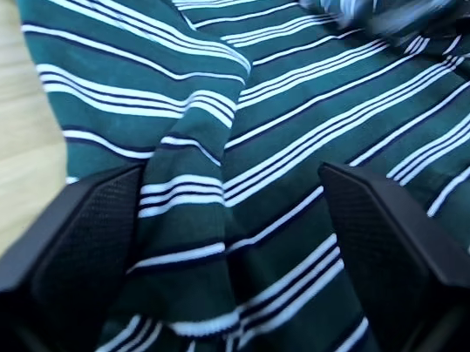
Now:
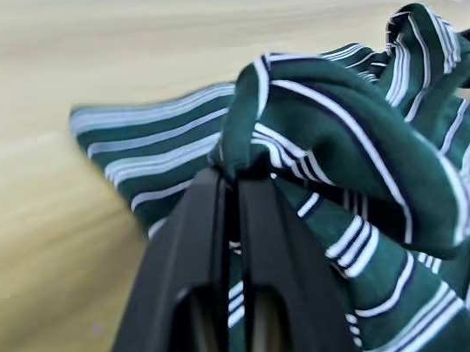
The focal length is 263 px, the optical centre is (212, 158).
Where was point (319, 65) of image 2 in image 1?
moved
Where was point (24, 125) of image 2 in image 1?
out of view
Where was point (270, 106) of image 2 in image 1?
moved
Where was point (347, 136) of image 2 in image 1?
moved
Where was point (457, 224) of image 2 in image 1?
moved
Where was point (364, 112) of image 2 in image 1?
moved
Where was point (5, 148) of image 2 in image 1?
out of view
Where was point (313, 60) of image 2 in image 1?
moved
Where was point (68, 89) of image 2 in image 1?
out of view
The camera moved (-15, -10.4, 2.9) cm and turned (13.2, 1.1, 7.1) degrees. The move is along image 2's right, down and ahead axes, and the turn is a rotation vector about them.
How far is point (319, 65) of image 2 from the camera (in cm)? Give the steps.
Same point in image 1: it moved, so can't triangulate
Estimated depth ~ 9.2 cm
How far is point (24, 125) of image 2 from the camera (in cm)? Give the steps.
Same point in image 1: out of view, so can't triangulate
Estimated depth ~ 14.2 cm
